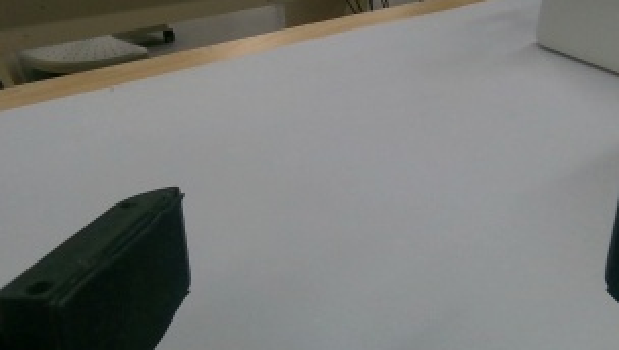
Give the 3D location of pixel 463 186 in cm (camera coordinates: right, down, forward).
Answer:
(9.3, 0.7, 26.0)

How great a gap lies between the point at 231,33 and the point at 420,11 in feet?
5.75

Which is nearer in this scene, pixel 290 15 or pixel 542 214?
pixel 542 214

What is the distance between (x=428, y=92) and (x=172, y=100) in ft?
0.68

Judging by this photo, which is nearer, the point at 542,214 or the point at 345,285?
the point at 345,285

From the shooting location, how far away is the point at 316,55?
42.5cm

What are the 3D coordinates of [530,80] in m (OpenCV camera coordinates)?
(0.193, -0.083, 0.369)

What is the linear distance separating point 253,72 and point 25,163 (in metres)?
0.18

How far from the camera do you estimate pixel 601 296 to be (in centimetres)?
19.1

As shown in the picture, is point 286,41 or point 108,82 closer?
point 108,82

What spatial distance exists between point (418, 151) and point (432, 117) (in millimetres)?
49

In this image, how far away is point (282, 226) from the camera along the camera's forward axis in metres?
0.24

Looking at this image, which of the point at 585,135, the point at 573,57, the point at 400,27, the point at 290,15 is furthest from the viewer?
the point at 290,15

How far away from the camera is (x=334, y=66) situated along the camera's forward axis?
40.4 centimetres

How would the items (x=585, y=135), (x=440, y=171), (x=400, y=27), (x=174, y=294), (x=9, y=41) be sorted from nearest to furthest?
(x=174, y=294), (x=440, y=171), (x=585, y=135), (x=400, y=27), (x=9, y=41)

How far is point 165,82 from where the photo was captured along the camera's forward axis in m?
0.39

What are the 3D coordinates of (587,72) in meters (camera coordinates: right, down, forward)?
(0.254, -0.094, 0.380)

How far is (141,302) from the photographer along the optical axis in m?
0.08

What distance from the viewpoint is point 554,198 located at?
246 millimetres

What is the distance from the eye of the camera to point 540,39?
0.42 meters

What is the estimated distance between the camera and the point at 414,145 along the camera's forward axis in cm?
29.7

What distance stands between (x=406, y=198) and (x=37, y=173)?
22.6 cm

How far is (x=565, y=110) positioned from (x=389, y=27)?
223 mm
